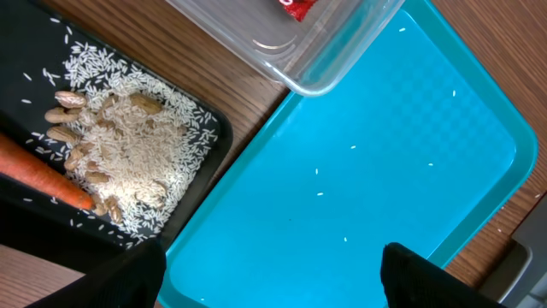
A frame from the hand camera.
What is the lateral distance, with direction, from the gripper tips to the carrot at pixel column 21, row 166? Report lengths in centimetres. Digits only. Positive means right. Answer: -20.9
Tell me the distance from the viewpoint to the carrot. Report lengths in centimetres. Digits only. Answer: 22.8
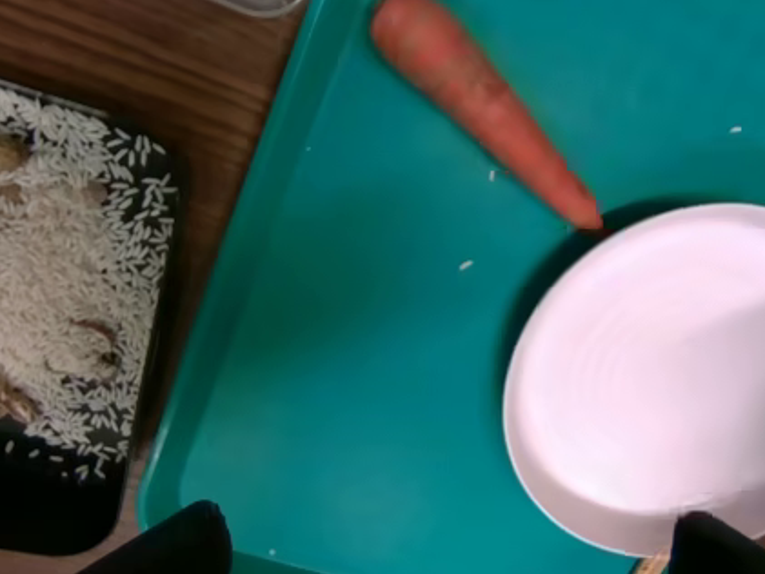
What is the lateral distance, with direction, from the gripper tips to the carrot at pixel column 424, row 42? Report lengths in centimetres. Digits only. Positive means right. Answer: -1.0
Tell me the distance from the viewpoint to the carrot. Report lengths in centimetres. Digits only. Answer: 21.8
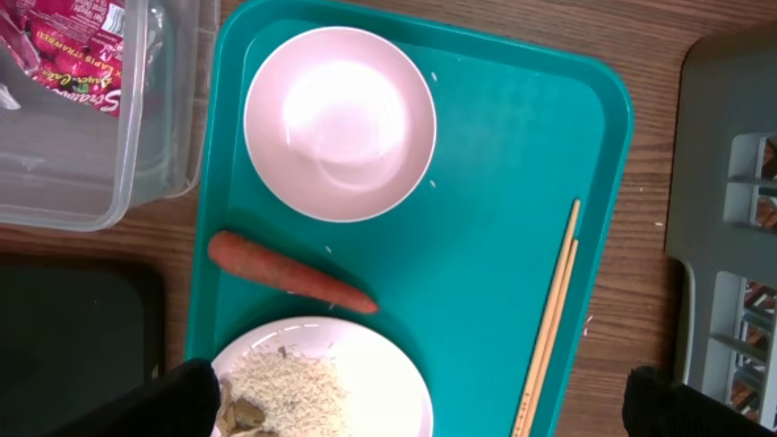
What is the lateral distance, with direction, from the gripper tips to the teal tray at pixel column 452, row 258? Report lengths in centimetres. Digits only. Positive means right. Answer: +2.3
Tell me the distance from the viewpoint to the teal tray. Report lengths in centimetres. Digits only. Answer: 34.0
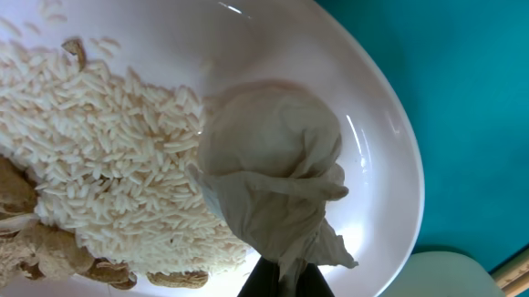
What is the lateral distance, with direction, from the gripper tips to the white bowl at pixel column 206, row 41? Report lengths in centimetres. Digits only. Count right as positive. Answer: -2.2
Tell me the distance from the viewpoint to the white bowl at pixel column 206, row 41. Report lengths in centimetres. Digits only. Answer: 8.4
